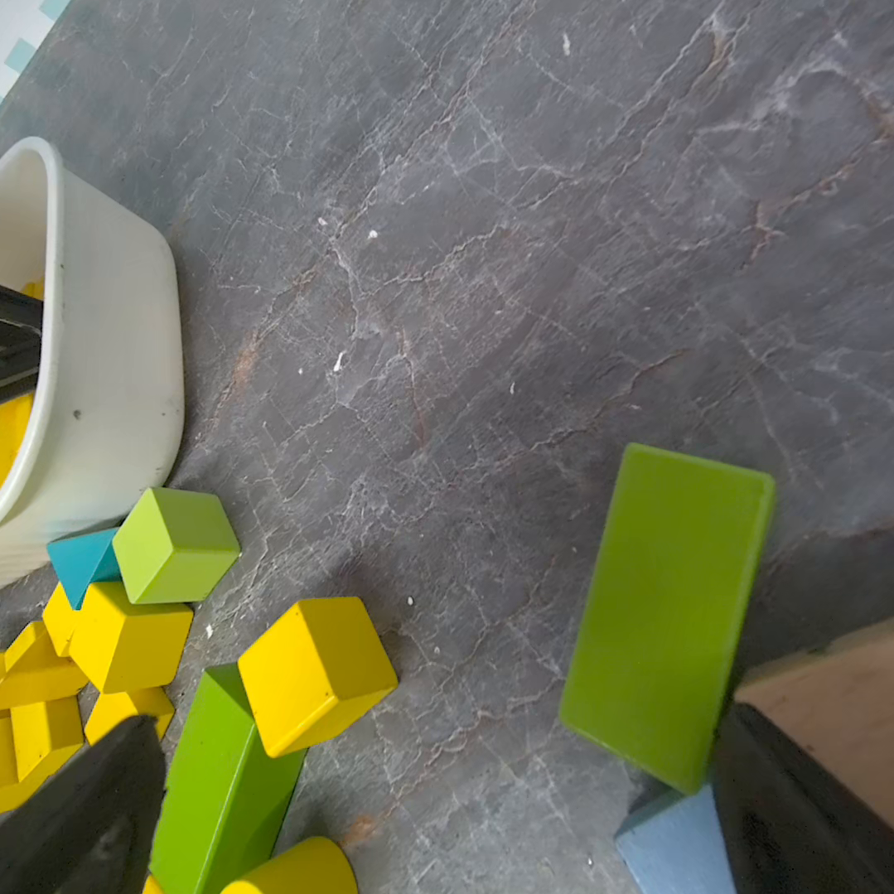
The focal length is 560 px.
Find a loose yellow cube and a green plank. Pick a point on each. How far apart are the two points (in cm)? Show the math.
Loose yellow cube: at (316, 674), depth ≈ 15.3 cm
Green plank: at (668, 615), depth ≈ 10.9 cm
Difference across the image ≈ 8.3 cm
Depth difference = 15.3 − 10.9 = 4.4 cm
Total distance = √(difference across the image² + depth difference²) = √(8.3² + 4.4²) = 9.4 cm
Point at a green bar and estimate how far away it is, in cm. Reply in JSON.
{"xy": [222, 786], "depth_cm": 16.6}
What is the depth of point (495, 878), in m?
0.149
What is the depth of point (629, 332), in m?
0.154
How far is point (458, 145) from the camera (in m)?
0.198
